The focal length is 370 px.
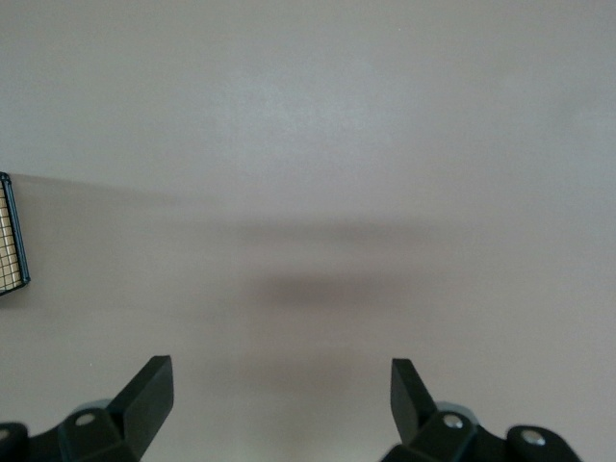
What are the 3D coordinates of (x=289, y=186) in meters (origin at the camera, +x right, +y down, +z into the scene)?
(-0.029, -0.062, 0.503)

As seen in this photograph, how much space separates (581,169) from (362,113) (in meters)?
0.310

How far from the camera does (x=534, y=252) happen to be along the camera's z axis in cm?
52.3

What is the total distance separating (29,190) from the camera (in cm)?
50.3

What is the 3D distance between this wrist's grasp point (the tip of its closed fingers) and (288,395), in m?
0.440

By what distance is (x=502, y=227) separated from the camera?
1.693ft

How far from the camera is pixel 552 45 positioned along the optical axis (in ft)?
1.551

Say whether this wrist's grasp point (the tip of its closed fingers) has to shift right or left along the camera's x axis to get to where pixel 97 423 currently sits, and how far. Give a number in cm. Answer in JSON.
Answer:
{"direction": "left", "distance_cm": 5.0}

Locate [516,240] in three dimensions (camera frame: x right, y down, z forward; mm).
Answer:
(289, 11, 519)

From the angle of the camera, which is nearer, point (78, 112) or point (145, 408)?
point (145, 408)

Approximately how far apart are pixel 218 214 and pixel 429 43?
0.354 metres

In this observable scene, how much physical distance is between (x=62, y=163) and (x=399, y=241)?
47.1cm

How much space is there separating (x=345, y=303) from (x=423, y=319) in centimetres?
11.8

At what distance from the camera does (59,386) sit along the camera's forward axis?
557 mm

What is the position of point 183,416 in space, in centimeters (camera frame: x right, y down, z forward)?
(-19.5, 28.2, 56.7)

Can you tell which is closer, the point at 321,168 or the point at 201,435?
the point at 321,168

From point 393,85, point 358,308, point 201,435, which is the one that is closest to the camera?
point 393,85

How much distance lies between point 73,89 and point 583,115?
0.670m

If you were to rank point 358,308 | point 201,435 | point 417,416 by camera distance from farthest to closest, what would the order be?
point 201,435 > point 358,308 > point 417,416

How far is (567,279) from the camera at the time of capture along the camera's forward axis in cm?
53.0

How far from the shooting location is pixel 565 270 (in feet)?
1.732

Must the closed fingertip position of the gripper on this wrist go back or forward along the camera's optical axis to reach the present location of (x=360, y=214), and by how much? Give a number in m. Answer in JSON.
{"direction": "forward", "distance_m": 0.347}

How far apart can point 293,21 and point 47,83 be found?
1.073 ft

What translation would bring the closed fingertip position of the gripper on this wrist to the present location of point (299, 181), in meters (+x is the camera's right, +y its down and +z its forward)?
(-0.003, -0.128, 0.338)

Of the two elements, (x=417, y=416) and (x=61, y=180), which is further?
(x=61, y=180)

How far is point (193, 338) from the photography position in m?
0.543

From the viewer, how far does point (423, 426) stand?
0.106 m
